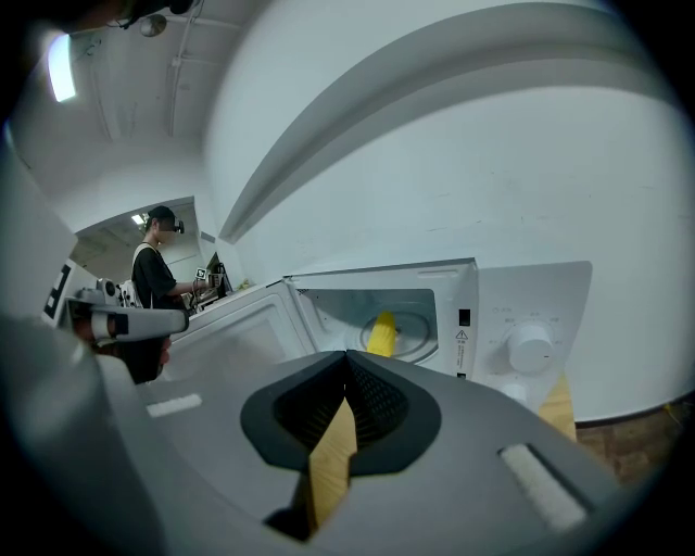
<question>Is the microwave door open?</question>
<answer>Yes, it's open.</answer>
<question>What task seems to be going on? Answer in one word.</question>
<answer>Microwaving</answer>
<question>If I'm looking through this camera, how far away is the corn near 380,330?</question>
<answer>Approx. 34.4 centimeters.</answer>
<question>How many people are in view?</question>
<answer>There is one person in view.</answer>
